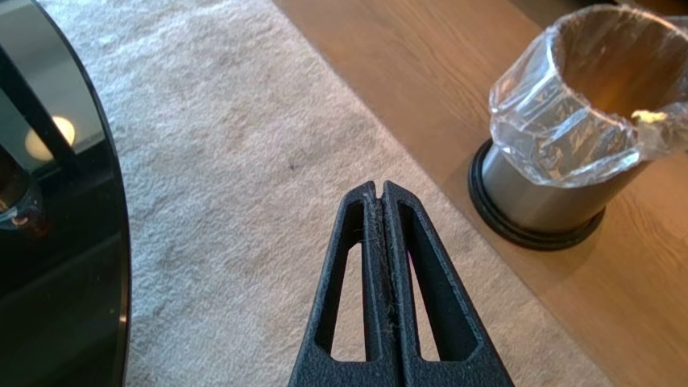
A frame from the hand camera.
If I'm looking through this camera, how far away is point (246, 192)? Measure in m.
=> Point (246, 192) sits about 0.864 m away.
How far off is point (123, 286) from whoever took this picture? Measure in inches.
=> It's about 12.4 in away.
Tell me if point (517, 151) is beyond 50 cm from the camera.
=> Yes
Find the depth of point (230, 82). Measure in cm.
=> Somewhere near 97.7 cm.
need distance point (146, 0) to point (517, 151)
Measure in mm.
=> Estimated: 816 mm.
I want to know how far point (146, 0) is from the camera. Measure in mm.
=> 1069 mm or so.
